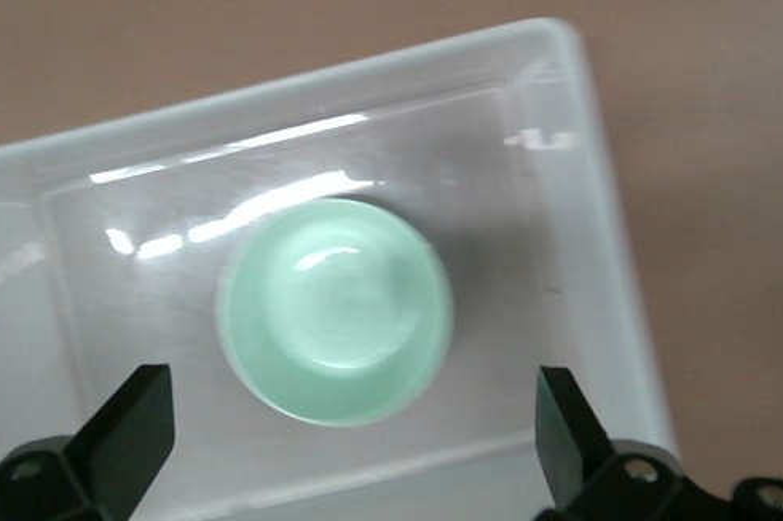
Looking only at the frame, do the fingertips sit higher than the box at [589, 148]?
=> No.
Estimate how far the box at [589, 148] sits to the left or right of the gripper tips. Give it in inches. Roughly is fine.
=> 4 in right or so.
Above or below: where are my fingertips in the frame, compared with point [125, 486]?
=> The fingertips appear above point [125, 486] in the frame.
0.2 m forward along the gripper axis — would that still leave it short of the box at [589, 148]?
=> no
